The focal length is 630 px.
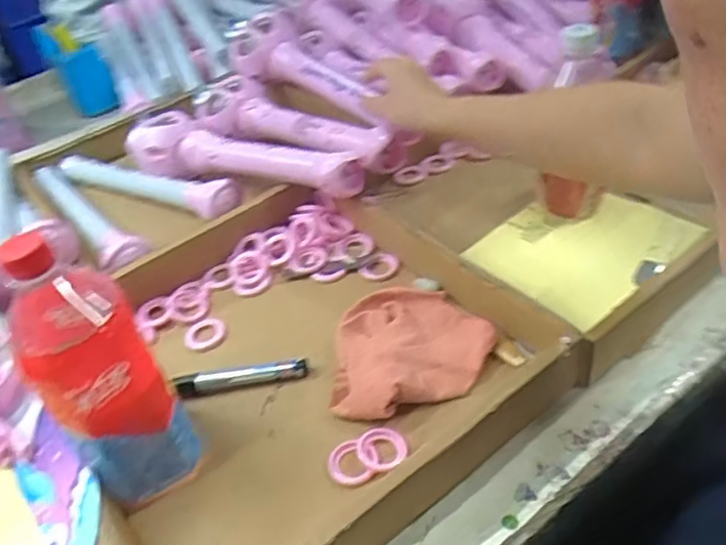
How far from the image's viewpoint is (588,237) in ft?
2.089

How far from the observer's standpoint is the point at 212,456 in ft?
1.651

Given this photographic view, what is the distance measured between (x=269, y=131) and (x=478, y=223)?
0.962ft

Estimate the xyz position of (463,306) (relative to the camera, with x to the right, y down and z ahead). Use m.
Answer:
(0.094, 0.032, 0.592)

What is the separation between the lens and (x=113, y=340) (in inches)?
15.83

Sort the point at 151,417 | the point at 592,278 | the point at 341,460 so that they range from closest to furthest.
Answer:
the point at 151,417, the point at 341,460, the point at 592,278

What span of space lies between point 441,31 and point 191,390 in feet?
1.804

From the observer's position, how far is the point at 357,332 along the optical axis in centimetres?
56.9

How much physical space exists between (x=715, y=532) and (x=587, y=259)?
269mm

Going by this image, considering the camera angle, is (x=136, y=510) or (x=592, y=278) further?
(x=592, y=278)

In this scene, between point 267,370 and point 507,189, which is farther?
point 507,189

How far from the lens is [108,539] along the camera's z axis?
414mm

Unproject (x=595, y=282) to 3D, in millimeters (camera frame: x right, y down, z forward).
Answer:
(223, 9, 607)

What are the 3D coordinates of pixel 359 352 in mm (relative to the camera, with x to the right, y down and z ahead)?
(-3, 69, 546)

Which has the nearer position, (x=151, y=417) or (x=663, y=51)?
(x=151, y=417)

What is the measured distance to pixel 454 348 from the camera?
54.0 centimetres

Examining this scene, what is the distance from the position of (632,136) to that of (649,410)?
0.206 meters

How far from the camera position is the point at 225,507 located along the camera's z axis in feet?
1.536

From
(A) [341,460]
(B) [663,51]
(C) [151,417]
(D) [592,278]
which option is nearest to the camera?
(C) [151,417]

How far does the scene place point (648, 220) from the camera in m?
0.633

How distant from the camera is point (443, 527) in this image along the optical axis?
439mm

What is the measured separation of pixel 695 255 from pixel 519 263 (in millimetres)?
156

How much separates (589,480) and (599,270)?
0.755ft
